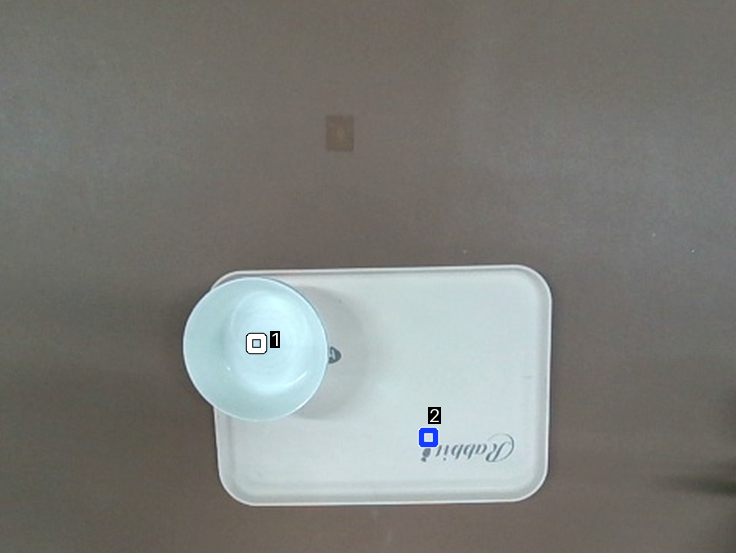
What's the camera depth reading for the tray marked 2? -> approximately 568 millimetres
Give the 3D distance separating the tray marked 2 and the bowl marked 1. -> approximately 180 millimetres
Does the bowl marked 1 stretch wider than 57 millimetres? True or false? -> true
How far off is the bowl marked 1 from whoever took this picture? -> approximately 536 millimetres
